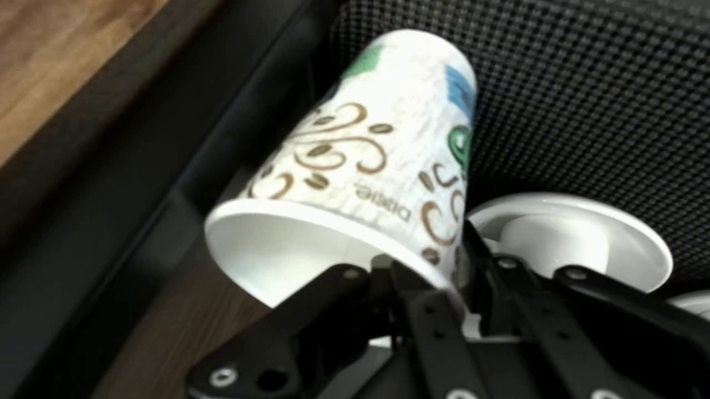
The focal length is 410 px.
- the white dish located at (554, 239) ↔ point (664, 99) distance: 3.8 inches
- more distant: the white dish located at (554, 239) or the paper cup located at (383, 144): The white dish
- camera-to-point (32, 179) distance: 3.9 inches
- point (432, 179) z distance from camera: 5.4 inches
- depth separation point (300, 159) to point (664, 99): 1.3 inches
